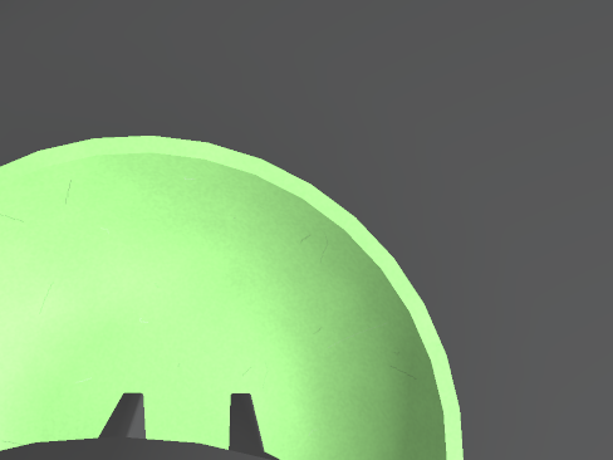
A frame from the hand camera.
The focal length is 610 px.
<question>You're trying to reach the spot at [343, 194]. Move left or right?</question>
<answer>right</answer>
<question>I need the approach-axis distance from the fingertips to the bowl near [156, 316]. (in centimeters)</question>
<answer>1.6</answer>
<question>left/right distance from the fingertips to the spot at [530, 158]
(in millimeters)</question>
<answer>right 76</answer>
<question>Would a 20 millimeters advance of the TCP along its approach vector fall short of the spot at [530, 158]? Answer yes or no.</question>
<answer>Yes</answer>
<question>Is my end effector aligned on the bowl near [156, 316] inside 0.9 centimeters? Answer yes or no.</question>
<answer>No</answer>
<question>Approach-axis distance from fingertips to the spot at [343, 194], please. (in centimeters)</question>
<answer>3.1</answer>
